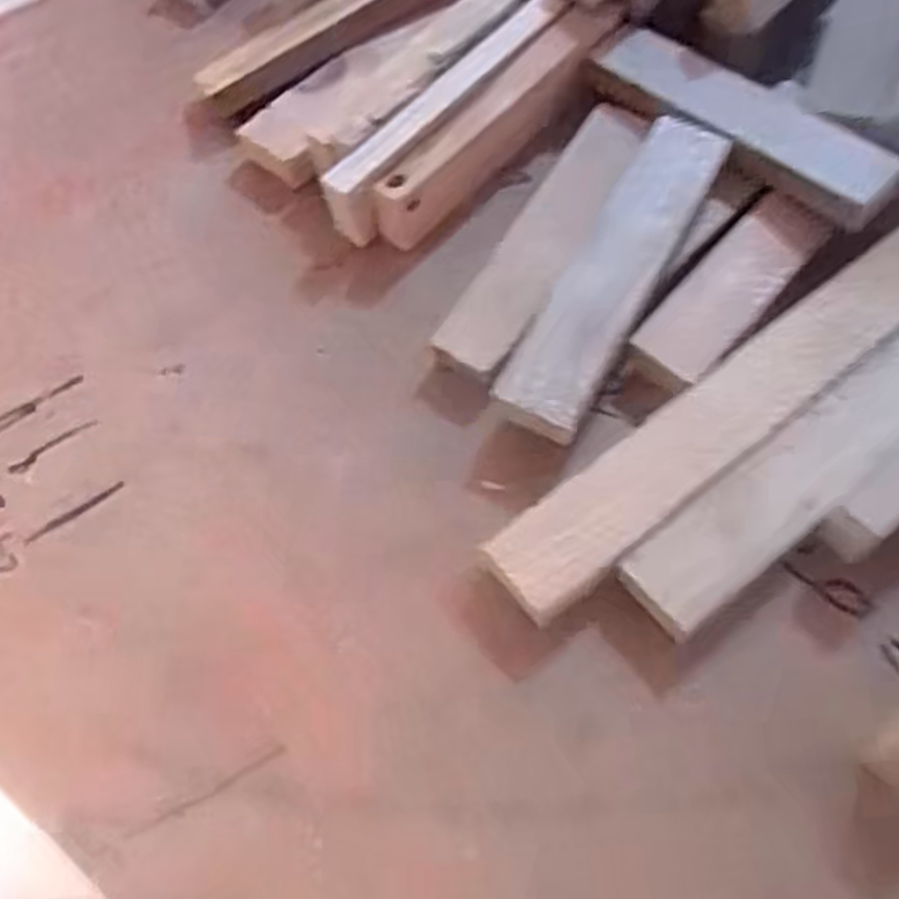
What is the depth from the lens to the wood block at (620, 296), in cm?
38.9
